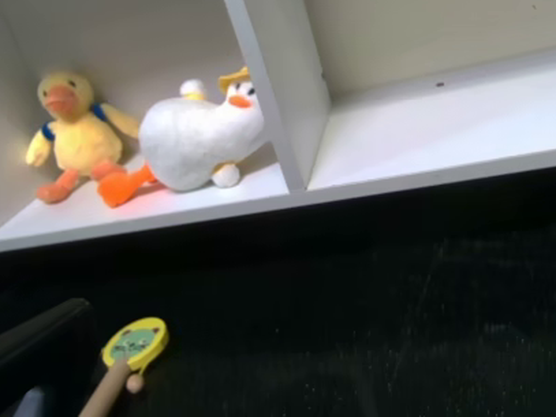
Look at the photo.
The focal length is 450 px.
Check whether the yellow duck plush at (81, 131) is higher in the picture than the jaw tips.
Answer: Yes
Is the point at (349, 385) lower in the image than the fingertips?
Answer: Yes
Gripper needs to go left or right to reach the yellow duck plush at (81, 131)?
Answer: Left
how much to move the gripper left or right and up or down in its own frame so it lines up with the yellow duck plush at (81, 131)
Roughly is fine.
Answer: 9 inches to the left / 4 inches down
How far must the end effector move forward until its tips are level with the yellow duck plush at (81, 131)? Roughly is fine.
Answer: Around 13 inches
